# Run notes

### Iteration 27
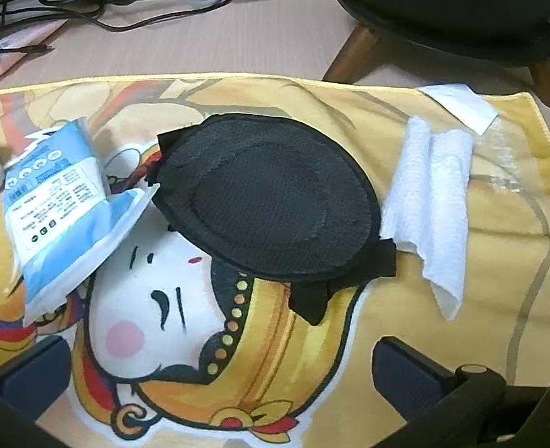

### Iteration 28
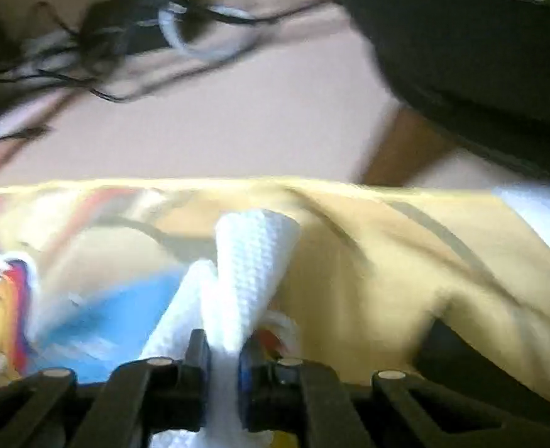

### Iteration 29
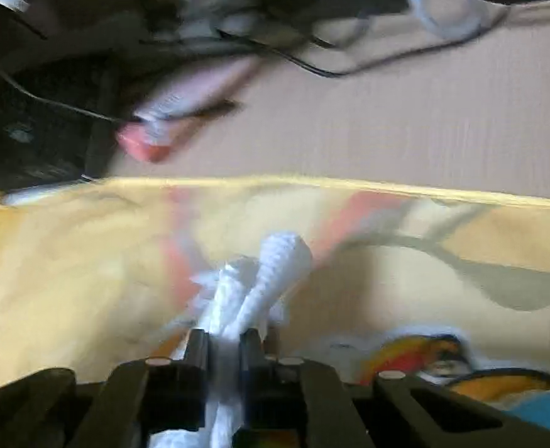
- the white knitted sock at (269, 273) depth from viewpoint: 154 millimeters
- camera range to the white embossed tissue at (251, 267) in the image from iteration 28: 149 millimeters
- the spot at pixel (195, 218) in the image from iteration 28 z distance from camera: 247 millimeters
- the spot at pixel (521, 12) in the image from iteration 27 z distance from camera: 258 millimeters
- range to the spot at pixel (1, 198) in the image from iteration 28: 319 millimeters
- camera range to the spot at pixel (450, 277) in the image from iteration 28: 187 millimeters
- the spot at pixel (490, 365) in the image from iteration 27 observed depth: 221 millimeters
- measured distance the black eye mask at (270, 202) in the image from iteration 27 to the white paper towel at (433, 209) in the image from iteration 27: 90 millimeters
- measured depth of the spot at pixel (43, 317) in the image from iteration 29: 280 millimeters
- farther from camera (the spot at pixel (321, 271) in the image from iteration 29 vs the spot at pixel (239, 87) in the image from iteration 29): the spot at pixel (239, 87) in the image from iteration 29
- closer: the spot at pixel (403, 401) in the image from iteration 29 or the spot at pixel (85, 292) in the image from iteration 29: the spot at pixel (403, 401) in the image from iteration 29
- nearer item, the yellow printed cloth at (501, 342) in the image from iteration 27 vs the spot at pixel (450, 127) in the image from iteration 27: the yellow printed cloth at (501, 342) in the image from iteration 27
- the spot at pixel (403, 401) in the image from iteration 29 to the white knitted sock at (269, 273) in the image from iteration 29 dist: 80 millimeters
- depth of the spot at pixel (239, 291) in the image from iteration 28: 142 millimeters
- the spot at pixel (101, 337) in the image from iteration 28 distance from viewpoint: 216 millimeters
